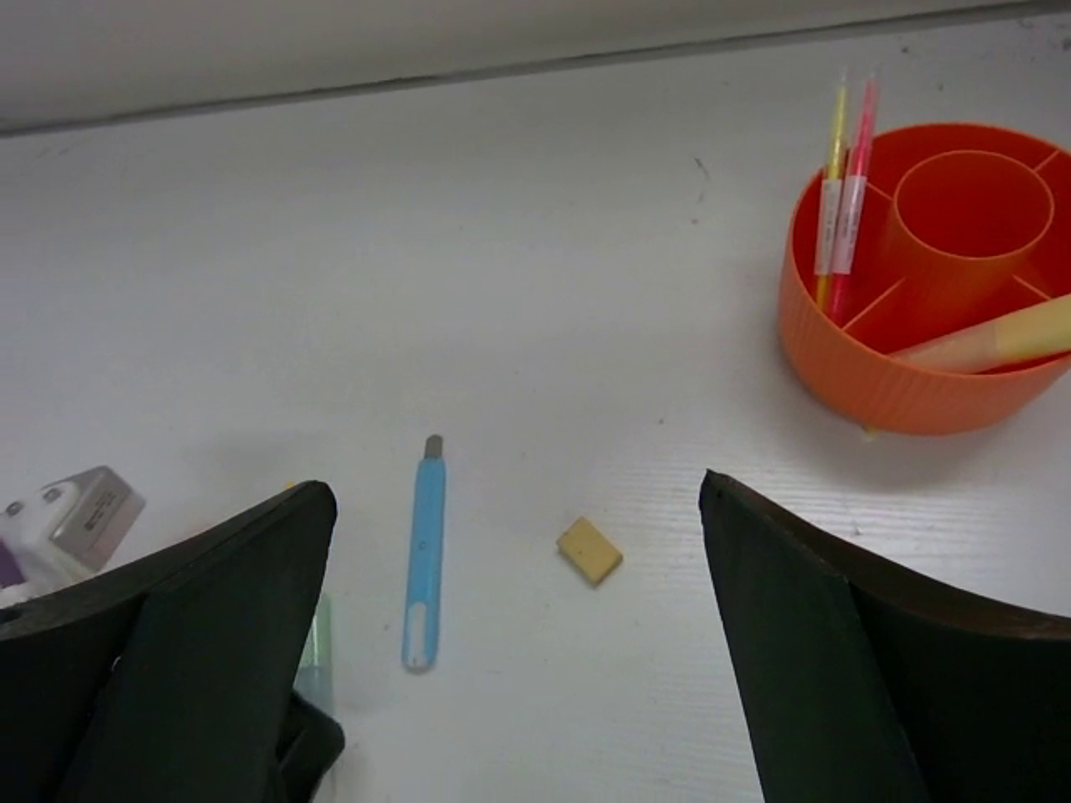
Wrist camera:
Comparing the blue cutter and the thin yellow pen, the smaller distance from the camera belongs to the thin yellow pen.
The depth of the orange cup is 0.31m.
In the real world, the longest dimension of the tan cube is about 0.03m.
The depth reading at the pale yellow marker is 0.29m.
